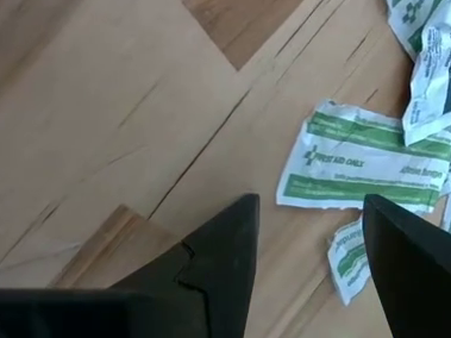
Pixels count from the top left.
How far are you from the green-and-white strip? Measure from the fingertips.
Answer:
4.5 cm
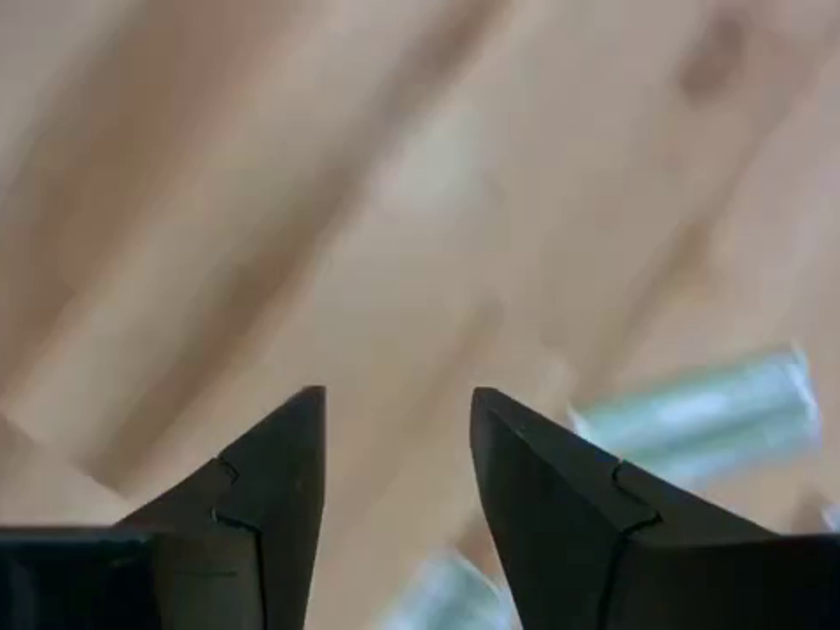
How far are you from the strip at pixel (697, 415)? Measure from the fingertips.
Answer:
13.3 cm
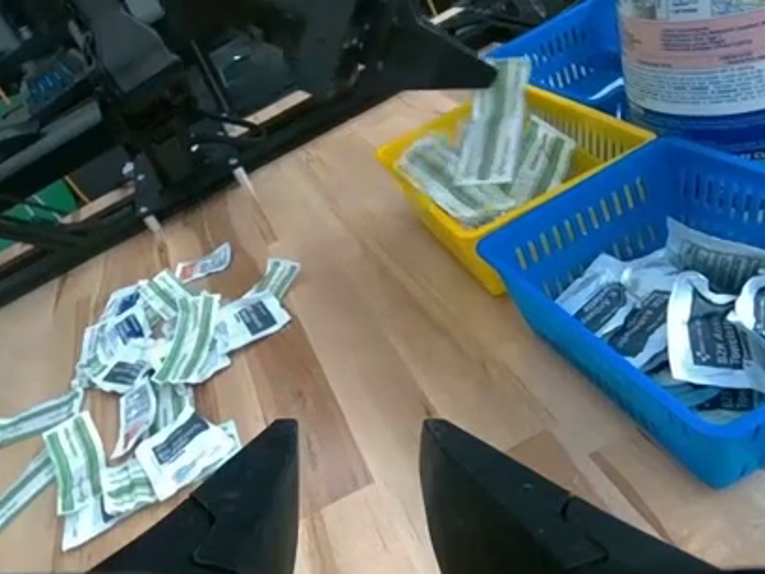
How far are you from the strip packet at pixel (497, 115)? Measure from the fingertips.
Answer:
32.7 cm
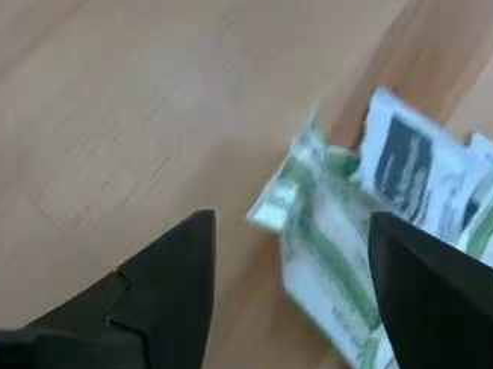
How far are you from the green-and-white strip at pixel (325, 242)? Measure from the fingertips.
Answer:
3.8 cm
